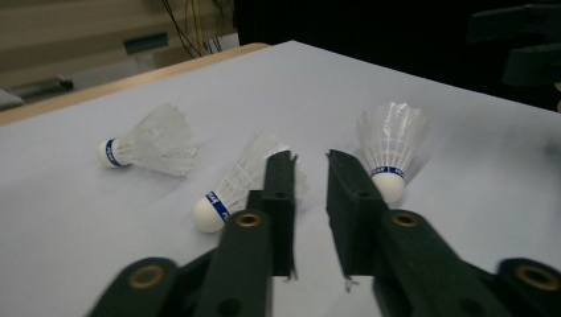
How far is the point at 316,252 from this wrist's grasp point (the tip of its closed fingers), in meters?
0.100

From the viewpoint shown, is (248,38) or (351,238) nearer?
(351,238)

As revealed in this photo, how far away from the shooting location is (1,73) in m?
1.050

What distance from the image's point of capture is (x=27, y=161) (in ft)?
0.883

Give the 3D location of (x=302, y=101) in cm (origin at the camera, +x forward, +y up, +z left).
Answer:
(37.4, 7.5, -2.8)

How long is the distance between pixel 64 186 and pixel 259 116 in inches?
7.92

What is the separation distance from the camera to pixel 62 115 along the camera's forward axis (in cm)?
33.9

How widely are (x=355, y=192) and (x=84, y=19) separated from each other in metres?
1.445

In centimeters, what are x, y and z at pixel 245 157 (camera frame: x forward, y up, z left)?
(20.6, 0.1, 2.5)

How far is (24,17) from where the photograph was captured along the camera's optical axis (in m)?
1.018

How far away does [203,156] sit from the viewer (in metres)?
0.279

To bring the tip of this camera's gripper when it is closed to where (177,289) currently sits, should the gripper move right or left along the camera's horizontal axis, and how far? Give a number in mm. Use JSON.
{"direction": "left", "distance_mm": 31}

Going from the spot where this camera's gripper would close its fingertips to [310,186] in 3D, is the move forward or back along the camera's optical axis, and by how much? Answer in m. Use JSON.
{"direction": "forward", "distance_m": 0.133}

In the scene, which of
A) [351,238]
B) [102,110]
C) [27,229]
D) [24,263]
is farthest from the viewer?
[102,110]

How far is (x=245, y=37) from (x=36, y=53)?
85.8 cm

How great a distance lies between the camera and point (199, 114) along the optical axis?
1.131 ft

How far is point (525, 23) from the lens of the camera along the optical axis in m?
0.245

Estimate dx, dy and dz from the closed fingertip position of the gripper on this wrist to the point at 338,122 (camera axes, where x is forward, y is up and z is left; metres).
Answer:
(0.219, 0.050, -0.056)

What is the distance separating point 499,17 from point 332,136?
0.592 ft

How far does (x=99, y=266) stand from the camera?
18.6 cm

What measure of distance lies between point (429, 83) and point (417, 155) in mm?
194

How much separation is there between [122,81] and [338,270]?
1.517 feet

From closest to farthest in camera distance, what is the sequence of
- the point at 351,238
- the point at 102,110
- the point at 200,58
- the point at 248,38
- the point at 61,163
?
the point at 351,238 < the point at 61,163 < the point at 102,110 < the point at 200,58 < the point at 248,38

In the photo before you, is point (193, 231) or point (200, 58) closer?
point (193, 231)

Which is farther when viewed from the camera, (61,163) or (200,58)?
(200,58)

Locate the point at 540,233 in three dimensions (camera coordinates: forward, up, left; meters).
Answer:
(0.209, -0.055, -0.190)

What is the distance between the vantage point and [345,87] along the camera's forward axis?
16.07 inches
